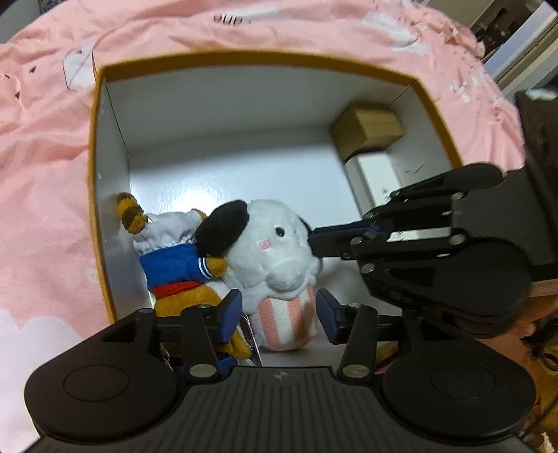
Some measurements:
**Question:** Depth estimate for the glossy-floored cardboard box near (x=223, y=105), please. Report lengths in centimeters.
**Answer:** 19.9

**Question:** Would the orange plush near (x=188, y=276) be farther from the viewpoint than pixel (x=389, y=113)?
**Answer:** No.

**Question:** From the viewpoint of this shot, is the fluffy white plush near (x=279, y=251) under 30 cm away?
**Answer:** Yes.

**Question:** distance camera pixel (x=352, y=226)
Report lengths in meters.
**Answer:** 0.160

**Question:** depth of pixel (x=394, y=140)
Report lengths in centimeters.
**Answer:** 26.4

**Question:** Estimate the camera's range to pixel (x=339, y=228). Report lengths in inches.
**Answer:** 6.5

